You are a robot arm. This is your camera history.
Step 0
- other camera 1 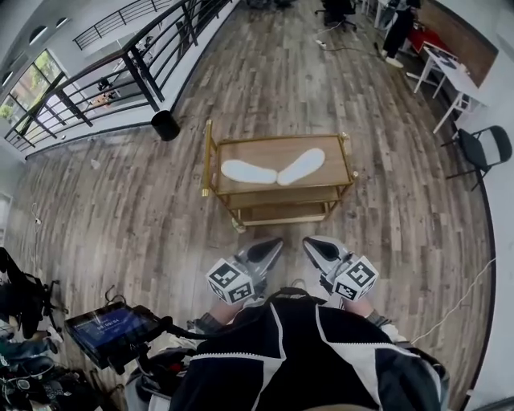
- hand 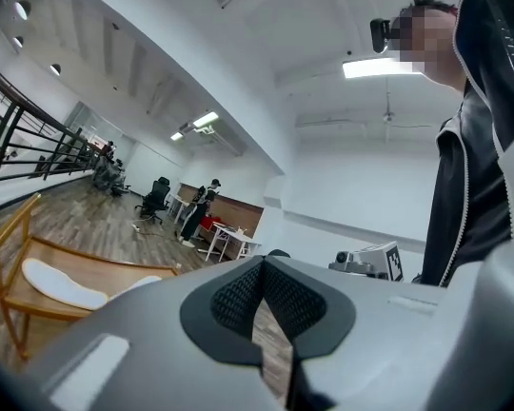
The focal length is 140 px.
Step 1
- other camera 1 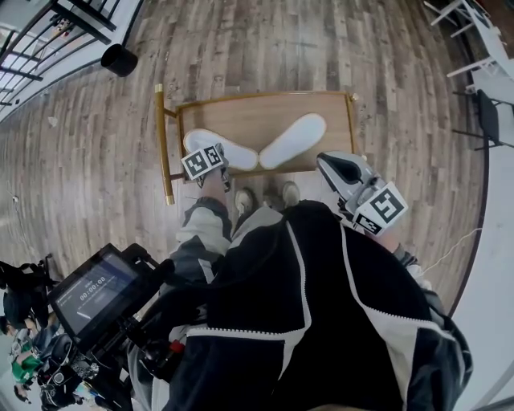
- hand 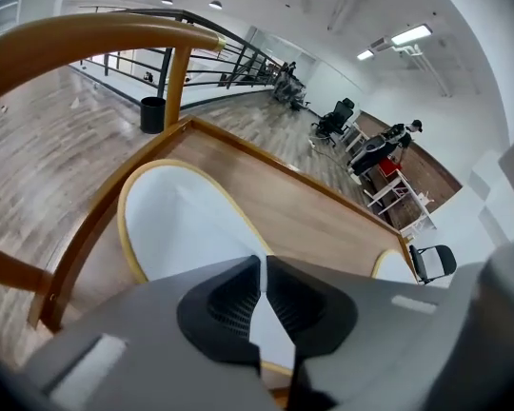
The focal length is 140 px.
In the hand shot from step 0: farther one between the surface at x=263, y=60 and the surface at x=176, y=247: the surface at x=176, y=247
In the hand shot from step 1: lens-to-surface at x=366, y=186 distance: 2.60 m
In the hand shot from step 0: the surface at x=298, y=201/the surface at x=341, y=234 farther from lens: the surface at x=298, y=201
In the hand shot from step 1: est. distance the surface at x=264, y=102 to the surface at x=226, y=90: 1.10 m
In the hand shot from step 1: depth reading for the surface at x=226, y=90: 2.07 m
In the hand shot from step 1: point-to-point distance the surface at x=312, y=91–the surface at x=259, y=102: 3.58 m
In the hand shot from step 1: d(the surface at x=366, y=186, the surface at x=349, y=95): 4.23 m
